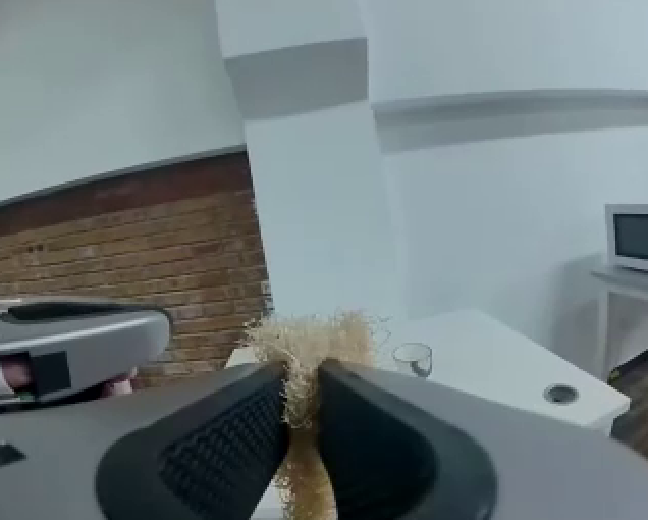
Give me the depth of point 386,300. I'd say 0.955 meters.
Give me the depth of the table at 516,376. I'd say 0.561 meters.
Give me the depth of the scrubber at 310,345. I'd say 0.119 meters.
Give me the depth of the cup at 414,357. I'd say 0.728 meters.
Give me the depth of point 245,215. I'd say 1.062 meters.
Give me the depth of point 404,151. I'd say 1.035 meters.
